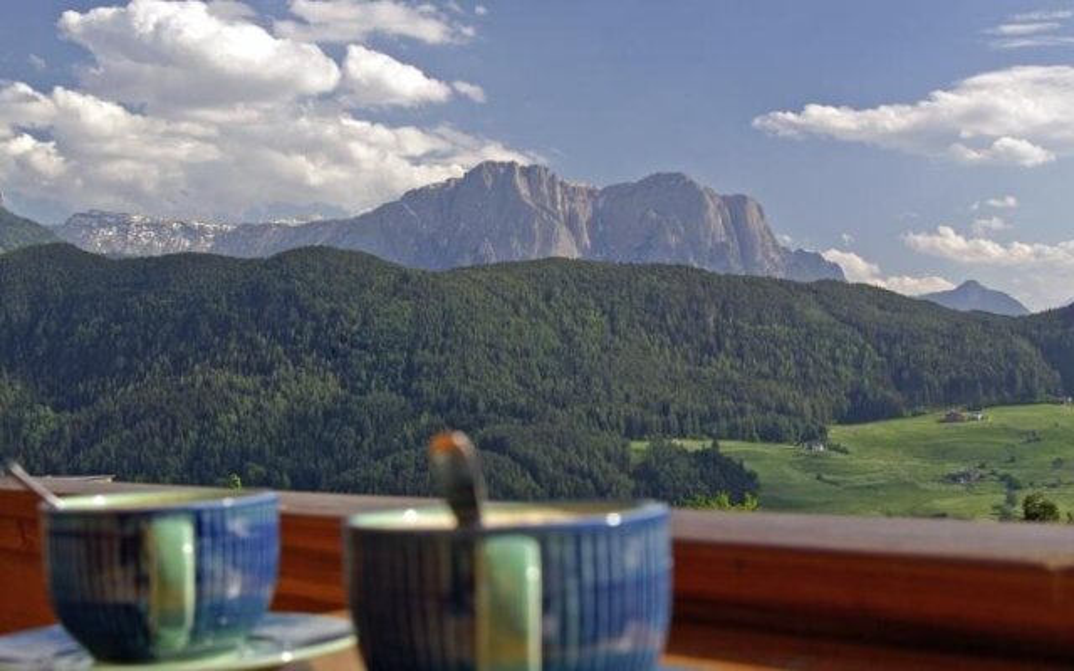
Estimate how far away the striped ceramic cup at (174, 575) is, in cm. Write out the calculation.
Endpoints: (45, 571), (278, 571)
Physical span ≈ 16.8 cm
Span in the image = 278 - 45 = 233 px
Focal length ≈ 1380 px
Distance from the camera = focal length × physical span / span in the image = 1380 × 16.8 / 233 = 99.5 cm
